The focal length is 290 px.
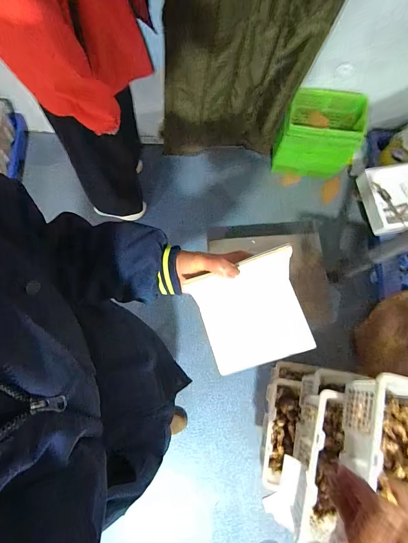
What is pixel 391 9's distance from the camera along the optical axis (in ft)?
3.653

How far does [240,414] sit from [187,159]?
1.345 m

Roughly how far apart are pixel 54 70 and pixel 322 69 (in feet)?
3.606

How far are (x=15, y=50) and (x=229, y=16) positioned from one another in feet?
2.519

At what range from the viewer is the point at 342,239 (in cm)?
150.5

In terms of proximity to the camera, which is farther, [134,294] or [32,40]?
[32,40]

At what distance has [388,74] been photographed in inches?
51.83

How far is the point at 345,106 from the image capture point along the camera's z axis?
1376mm

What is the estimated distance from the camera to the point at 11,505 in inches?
6.38

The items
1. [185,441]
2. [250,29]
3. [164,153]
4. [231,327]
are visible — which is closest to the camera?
[231,327]

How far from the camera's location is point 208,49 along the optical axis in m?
1.158

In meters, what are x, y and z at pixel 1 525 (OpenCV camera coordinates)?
(-0.119, 0.150, 0.152)

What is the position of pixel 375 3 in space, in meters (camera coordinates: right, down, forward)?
(0.567, -0.901, 1.098)

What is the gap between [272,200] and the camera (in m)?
1.655

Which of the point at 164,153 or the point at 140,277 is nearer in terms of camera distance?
the point at 140,277

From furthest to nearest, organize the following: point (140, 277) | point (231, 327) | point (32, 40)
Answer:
point (32, 40), point (231, 327), point (140, 277)

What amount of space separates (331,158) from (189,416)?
133.7 cm

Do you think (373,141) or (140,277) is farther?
(373,141)

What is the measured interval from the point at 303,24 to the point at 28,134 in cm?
136.9

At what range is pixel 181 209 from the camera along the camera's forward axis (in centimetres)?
158.3

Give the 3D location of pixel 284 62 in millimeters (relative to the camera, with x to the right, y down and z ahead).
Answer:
(299, -800, 1205)

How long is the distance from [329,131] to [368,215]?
437 mm

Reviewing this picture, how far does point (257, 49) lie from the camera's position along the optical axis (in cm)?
115.1
